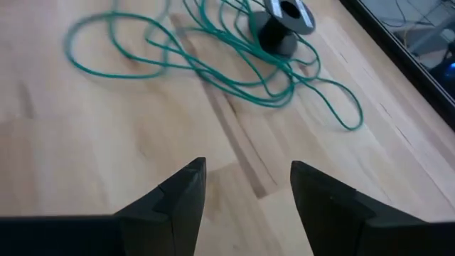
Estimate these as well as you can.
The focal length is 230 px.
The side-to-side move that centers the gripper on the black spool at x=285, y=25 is 45 millimetres to the right.
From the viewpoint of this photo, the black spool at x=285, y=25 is 225 millimetres away.
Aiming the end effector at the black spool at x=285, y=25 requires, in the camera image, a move up.
